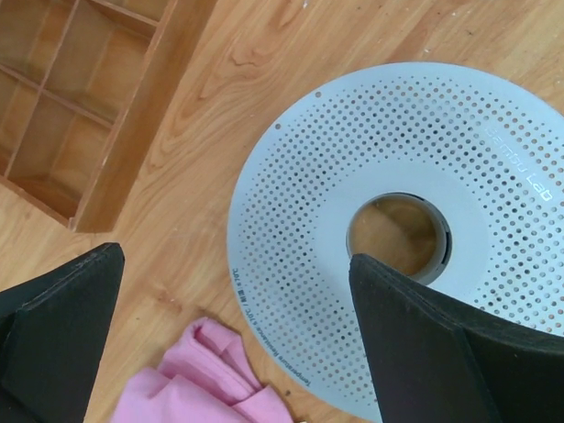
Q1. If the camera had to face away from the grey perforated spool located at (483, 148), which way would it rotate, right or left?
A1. left

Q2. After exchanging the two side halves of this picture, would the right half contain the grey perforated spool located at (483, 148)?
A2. no

